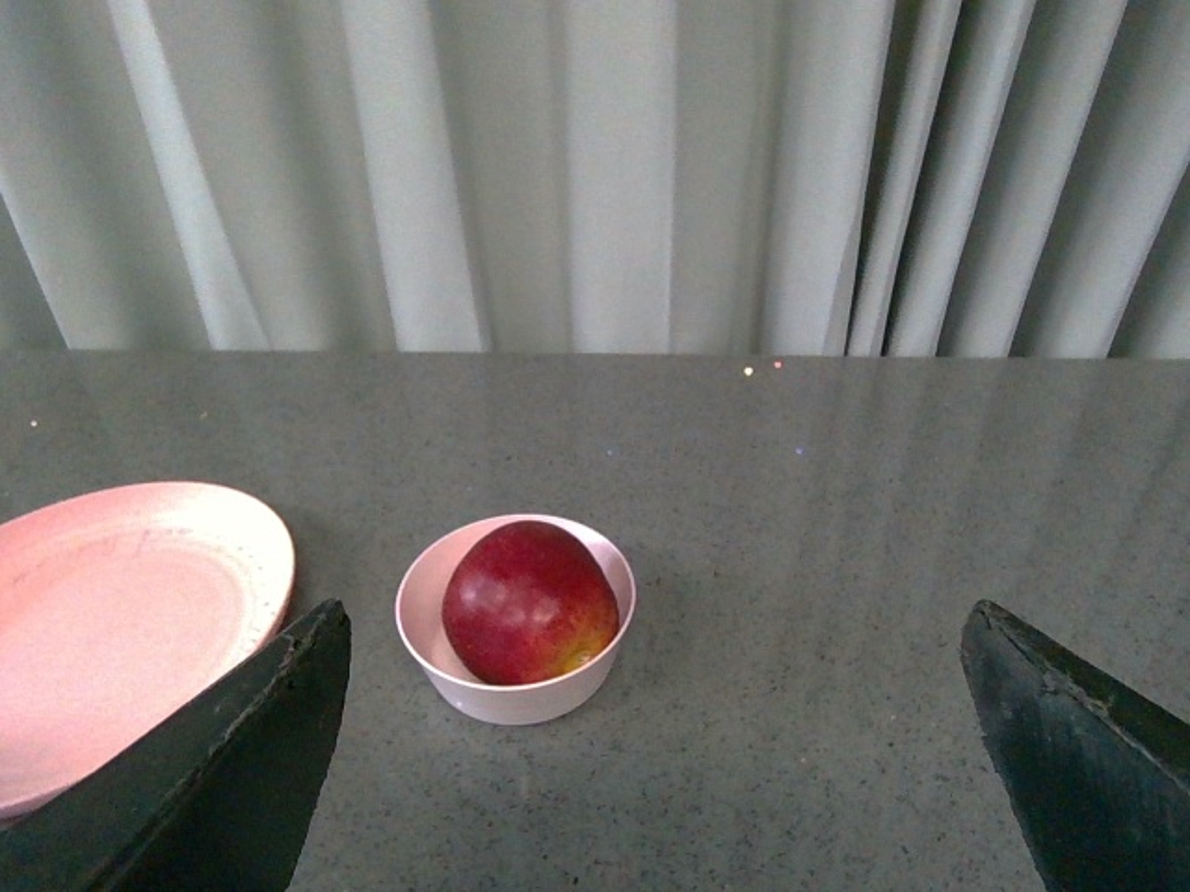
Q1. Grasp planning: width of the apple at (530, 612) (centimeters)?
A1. ~8.2 centimeters.

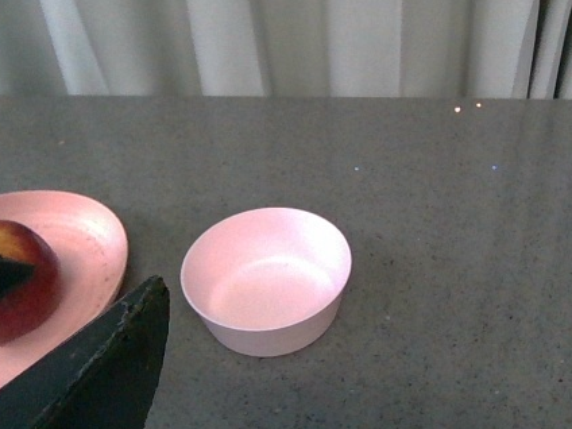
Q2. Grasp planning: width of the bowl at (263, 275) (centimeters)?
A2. ~11.8 centimeters.

